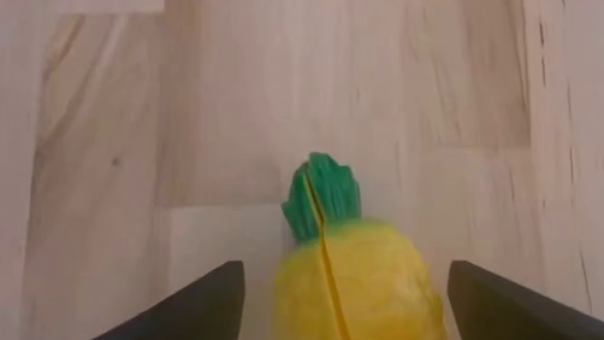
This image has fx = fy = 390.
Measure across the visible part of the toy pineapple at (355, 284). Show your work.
Real span ≈ 4.1 cm
Endpoints: (275, 295), (427, 276)
Apparent span = √((427 − 275)² + (295 − 276)²) = 153 px
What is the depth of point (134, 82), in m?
0.150
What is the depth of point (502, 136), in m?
0.144
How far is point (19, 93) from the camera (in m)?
0.149
